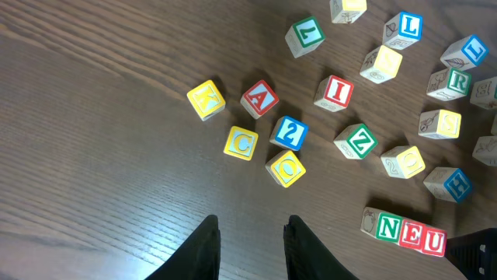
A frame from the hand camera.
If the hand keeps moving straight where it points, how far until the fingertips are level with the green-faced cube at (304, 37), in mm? 230 millimetres
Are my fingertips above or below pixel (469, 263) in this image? Above
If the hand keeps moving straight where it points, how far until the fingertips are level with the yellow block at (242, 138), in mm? 166 millimetres
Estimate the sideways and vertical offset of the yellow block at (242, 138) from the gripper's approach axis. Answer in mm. Left by 7 millimetres and down by 42 millimetres
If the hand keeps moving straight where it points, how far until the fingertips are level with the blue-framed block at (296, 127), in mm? 180 millimetres
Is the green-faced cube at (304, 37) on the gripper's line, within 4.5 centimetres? No
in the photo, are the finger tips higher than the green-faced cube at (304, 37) No
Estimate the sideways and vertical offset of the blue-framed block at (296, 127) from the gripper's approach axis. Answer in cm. Right by 5.0 centimetres and down by 3.5 centimetres
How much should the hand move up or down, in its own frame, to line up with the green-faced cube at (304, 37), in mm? Up by 51 millimetres
